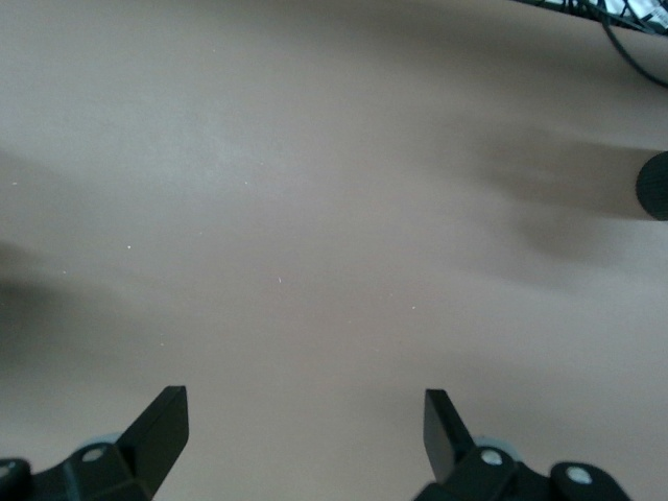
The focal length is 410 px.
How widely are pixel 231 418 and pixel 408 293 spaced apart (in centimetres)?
31.3

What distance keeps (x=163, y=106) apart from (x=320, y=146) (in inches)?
9.02

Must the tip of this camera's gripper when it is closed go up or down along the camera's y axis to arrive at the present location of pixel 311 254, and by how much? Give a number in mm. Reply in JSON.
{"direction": "up", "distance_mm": 57}

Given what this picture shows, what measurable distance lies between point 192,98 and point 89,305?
332 millimetres

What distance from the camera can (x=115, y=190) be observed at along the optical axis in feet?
1.88

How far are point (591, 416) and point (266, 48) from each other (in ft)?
2.26

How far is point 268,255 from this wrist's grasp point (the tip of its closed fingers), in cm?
41.8

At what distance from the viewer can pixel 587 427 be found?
56.6 cm

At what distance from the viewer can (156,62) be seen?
0.56 meters

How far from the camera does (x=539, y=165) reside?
551mm

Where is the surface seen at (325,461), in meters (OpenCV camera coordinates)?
(-0.017, 0.303, 0.581)

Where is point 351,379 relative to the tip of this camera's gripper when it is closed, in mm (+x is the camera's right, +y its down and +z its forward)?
(31, 121, 410)

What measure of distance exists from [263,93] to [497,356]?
492mm

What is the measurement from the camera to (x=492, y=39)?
1.786ft

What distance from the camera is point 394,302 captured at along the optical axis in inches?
22.30

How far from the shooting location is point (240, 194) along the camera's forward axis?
56.6 cm

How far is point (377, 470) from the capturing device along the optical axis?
57.9 cm

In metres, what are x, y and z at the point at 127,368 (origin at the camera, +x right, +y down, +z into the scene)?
(-0.304, 0.170, 0.584)

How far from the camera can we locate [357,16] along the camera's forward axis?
54.9 cm

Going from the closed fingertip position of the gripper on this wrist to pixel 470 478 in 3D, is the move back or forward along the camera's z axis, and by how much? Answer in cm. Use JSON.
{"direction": "back", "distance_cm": 6.7}

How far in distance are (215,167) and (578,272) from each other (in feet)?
1.73

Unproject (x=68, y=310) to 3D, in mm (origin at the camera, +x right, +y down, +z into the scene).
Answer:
(-391, 85, 583)
